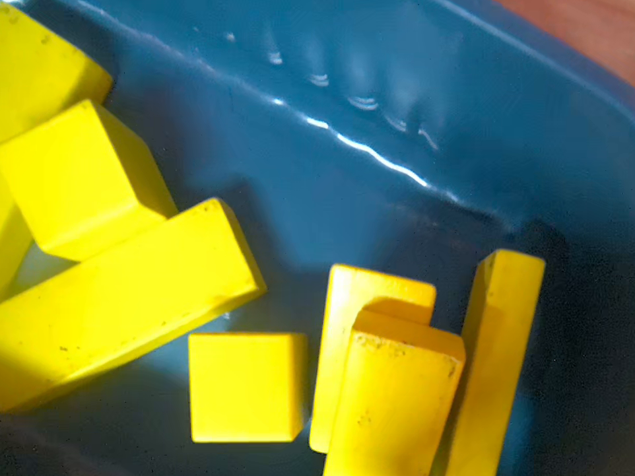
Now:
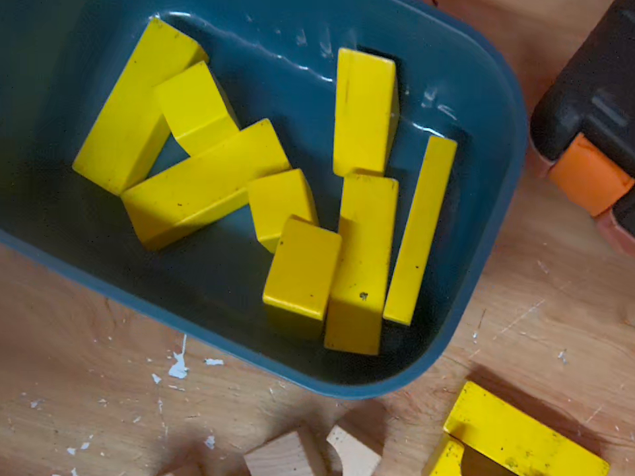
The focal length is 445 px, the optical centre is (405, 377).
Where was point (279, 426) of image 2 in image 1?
out of view
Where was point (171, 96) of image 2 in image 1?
[29, 169]
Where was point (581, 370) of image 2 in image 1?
out of view
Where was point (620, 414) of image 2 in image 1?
out of view
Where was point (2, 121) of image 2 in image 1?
out of view
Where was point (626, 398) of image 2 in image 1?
out of view
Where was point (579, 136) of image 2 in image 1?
out of view
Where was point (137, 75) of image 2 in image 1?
out of view
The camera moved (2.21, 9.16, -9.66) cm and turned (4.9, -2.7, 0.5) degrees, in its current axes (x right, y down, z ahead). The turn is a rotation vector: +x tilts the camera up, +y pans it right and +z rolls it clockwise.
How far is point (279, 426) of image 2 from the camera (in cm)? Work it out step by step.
In image 1: out of view, so can't triangulate
Depth ≈ 25.7 cm
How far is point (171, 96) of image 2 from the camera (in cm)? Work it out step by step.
In image 1: (29, 169)
Lens distortion: small, but non-square pixels can throw off triangulation
Depth ≈ 22.7 cm
